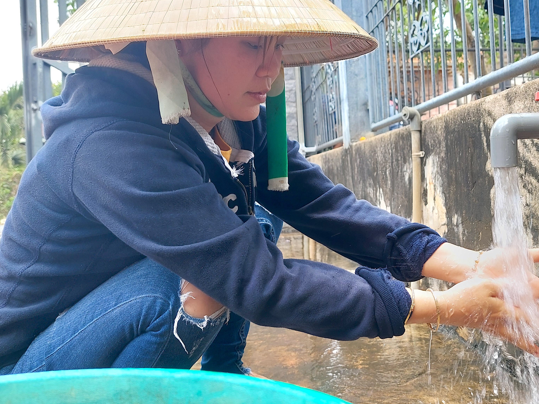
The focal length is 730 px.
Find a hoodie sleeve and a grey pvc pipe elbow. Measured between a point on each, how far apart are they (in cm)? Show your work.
Hoodie sleeve: pixel (221, 240), depth ≈ 91.6 cm
Grey pvc pipe elbow: pixel (512, 136), depth ≈ 91.9 cm
Gap in the image plane ≈ 38.9 cm
Depth gap = 91.9 - 91.6 = 0.3 cm
Straight-line distance = √(gap in the image plane² + depth gap²) = √(38.9² + 0.3²) = 38.9 cm
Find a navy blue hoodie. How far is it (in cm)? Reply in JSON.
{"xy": [180, 229], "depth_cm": 92.4}
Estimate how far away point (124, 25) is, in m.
0.91
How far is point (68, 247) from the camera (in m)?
1.01
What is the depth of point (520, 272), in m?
0.97
